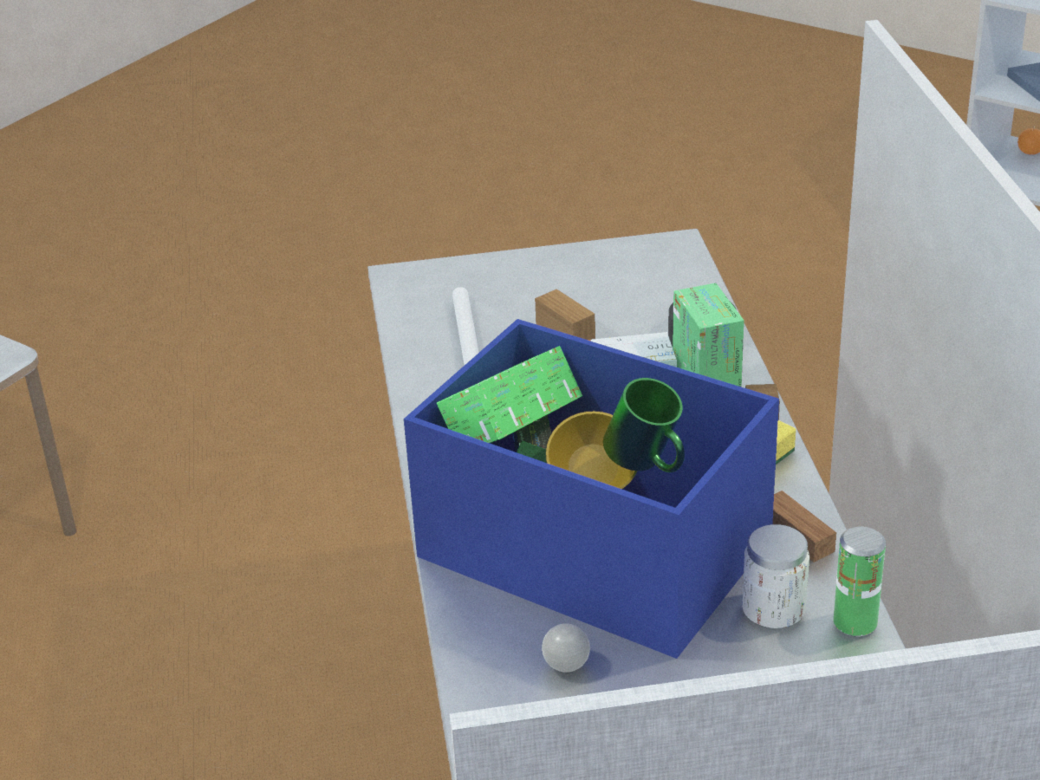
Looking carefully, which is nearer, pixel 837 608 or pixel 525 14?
pixel 837 608

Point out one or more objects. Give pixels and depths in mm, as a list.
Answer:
- can (859,581): 2029 mm
- block (806,524): 2208 mm

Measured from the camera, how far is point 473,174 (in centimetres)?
504.6

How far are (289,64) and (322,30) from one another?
11.29 inches

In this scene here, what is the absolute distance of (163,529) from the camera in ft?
12.295

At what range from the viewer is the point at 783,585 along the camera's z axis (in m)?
2.055

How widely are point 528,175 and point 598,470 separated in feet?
9.651

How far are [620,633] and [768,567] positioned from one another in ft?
0.651

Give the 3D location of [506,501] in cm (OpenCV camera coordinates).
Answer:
(-1.6, 13.4, 208.8)

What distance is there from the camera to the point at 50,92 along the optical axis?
218.64 inches

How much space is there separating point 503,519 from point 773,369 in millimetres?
2152

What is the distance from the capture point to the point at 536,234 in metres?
4.742

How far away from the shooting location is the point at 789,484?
7.652 feet

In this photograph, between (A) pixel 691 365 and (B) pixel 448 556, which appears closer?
(B) pixel 448 556

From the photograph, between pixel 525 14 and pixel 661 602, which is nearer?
pixel 661 602

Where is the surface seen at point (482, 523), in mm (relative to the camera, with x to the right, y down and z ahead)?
(-46, 164, 2133)

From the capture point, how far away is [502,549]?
213.9 centimetres

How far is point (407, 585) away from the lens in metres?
3.565
